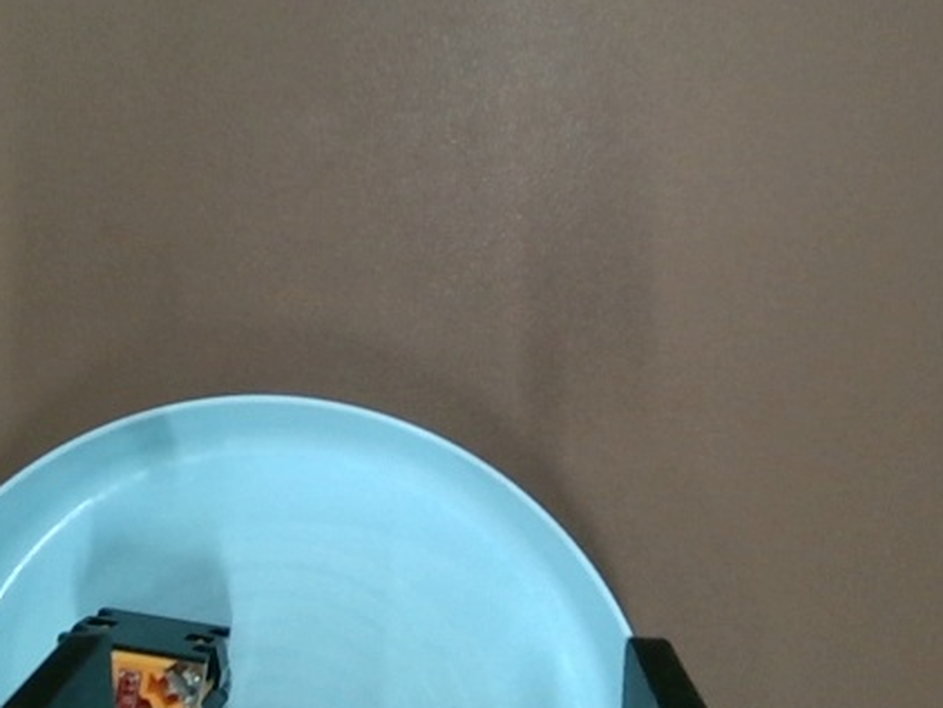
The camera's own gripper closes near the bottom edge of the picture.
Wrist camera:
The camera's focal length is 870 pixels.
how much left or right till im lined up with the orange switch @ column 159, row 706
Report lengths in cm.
4.6 cm left or so.

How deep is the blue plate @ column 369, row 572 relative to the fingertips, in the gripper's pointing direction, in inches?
1.8 in.

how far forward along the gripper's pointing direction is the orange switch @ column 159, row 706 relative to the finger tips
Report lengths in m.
Around 0.020 m forward.

